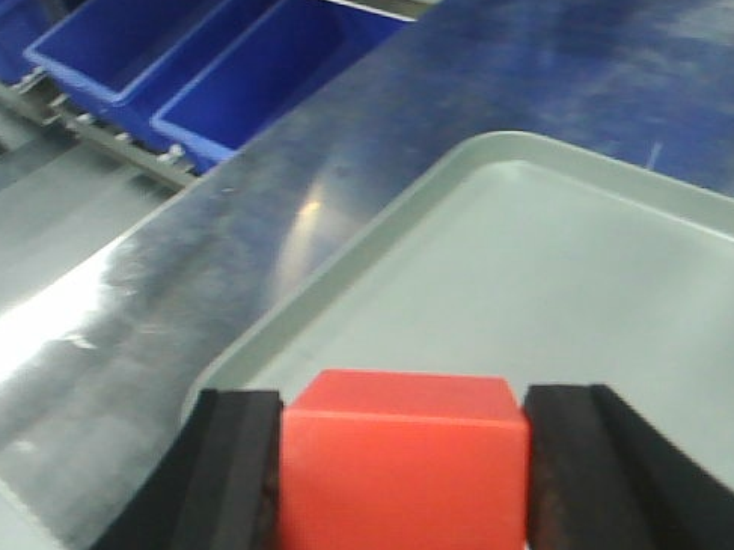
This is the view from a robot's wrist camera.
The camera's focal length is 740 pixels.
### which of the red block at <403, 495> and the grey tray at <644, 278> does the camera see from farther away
the grey tray

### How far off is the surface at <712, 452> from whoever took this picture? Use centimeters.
28.5 centimeters

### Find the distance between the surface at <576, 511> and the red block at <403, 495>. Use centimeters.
2.4 centimeters

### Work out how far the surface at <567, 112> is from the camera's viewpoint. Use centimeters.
44.2 centimeters

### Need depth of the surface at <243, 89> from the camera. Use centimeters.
114.6 centimeters

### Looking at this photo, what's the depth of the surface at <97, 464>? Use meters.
0.347 meters

